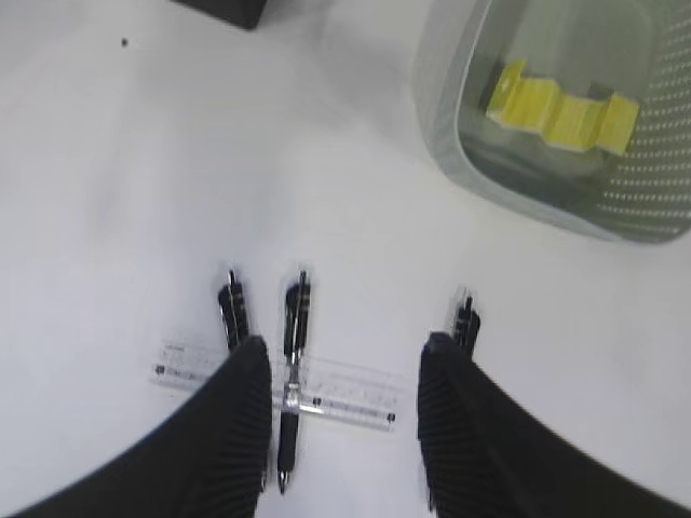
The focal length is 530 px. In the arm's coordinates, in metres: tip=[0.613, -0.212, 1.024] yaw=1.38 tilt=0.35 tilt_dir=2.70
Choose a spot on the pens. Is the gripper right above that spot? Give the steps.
Pens: pixel (292, 373)
Where the gripper would land: (304, 245)
Gap right in the picture ~ -0.009 m
Gap up in the picture ~ -0.082 m
Picture right, in the arm's axes = (cos(yaw), sin(yaw)) = (cos(1.38), sin(1.38)) = (0.190, 0.982)
Picture up, in the arm's axes = (-sin(yaw), cos(yaw)) = (-0.982, 0.190)
Move = gap right * picture right + gap up * picture up = -0.009 * (0.190, 0.982) + (-0.082) * (-0.982, 0.190) = (0.079, -0.024) m
Target = tip + move = (0.613, -0.212) + (0.079, -0.024) = (0.692, -0.236) m
Distance to move = sqrt(0.079**2 + (-0.024)**2) = 0.083 m
Lined up (within 0.02 m)? 0.083 >= 0.02, so no
